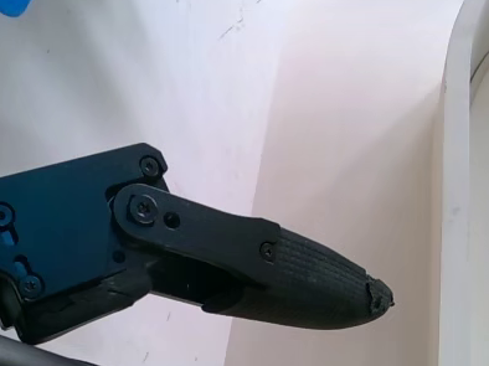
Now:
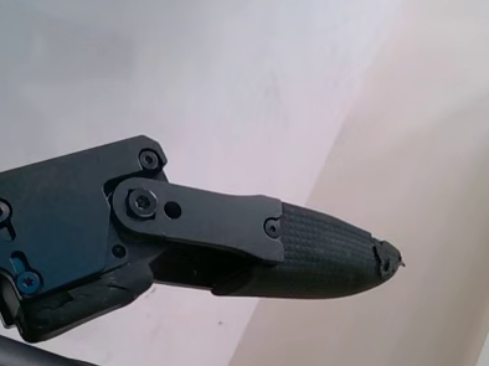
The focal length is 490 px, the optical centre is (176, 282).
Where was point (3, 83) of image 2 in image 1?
out of view
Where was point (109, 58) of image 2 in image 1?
hidden
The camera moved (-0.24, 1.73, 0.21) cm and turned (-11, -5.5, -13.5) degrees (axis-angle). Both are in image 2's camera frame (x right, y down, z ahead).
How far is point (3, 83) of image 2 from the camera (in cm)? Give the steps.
In image 1: out of view, so can't triangulate
Estimated depth ≈ 20.3 cm
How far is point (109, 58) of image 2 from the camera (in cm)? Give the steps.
In image 1: hidden, so can't triangulate
Estimated depth ≈ 24.6 cm
